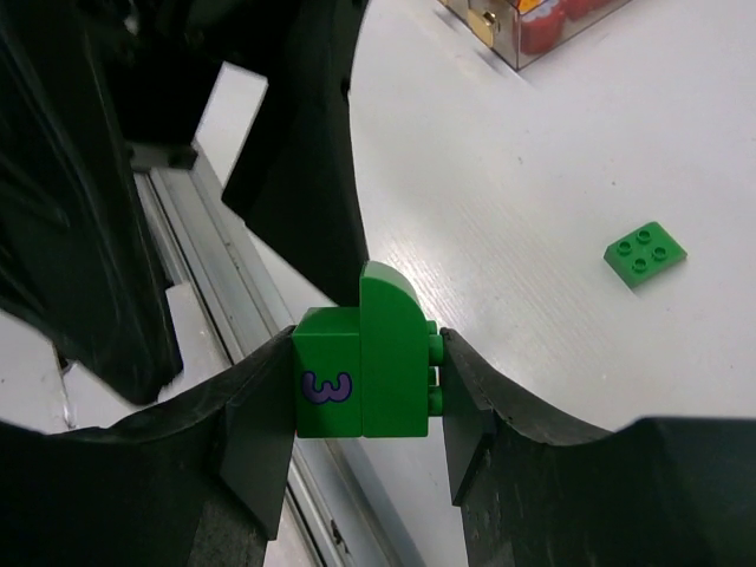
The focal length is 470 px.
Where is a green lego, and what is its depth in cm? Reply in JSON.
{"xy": [642, 254], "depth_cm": 32.5}
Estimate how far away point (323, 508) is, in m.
0.333
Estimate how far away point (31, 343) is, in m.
0.452
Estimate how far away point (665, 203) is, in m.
0.354
